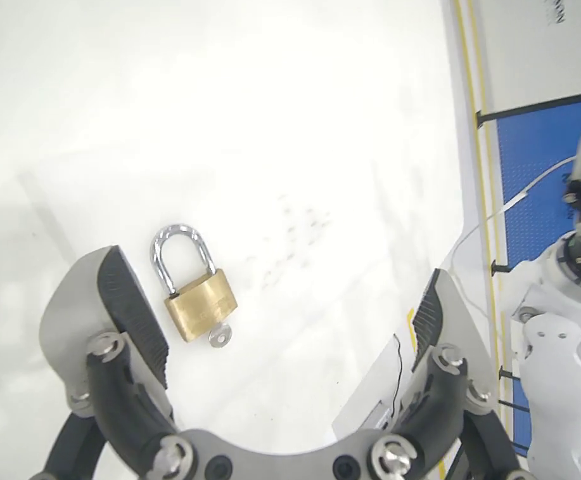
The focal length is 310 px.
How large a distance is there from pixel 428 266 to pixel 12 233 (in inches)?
20.97

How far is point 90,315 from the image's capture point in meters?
0.079

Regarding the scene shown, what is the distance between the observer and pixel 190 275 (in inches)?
8.43

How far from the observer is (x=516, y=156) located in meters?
2.536

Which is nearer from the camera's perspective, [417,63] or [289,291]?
[289,291]

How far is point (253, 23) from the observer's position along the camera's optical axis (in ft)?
0.796

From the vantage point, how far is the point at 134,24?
184mm

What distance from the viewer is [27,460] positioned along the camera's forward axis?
151mm

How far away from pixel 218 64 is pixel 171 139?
6.9cm

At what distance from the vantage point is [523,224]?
8.719 ft

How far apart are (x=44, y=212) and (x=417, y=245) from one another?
461 millimetres

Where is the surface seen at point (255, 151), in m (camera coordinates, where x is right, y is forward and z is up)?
(-0.028, 0.248, 0.071)

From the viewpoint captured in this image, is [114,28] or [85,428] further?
[114,28]

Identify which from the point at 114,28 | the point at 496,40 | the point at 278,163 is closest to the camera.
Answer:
the point at 114,28

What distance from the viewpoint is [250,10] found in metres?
0.241

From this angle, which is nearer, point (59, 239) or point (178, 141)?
point (59, 239)

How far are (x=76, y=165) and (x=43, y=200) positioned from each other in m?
0.026

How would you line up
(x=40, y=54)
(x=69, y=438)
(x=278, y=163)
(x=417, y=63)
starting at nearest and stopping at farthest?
1. (x=69, y=438)
2. (x=40, y=54)
3. (x=278, y=163)
4. (x=417, y=63)

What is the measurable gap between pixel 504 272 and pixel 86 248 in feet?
11.995

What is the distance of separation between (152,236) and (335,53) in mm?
257

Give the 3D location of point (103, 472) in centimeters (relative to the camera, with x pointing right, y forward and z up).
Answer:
(-12.2, 17.8, -15.0)

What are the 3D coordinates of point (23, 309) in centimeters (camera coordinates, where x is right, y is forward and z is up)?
(-14.1, 15.1, -3.6)

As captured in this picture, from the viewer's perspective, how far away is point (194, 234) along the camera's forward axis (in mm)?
213
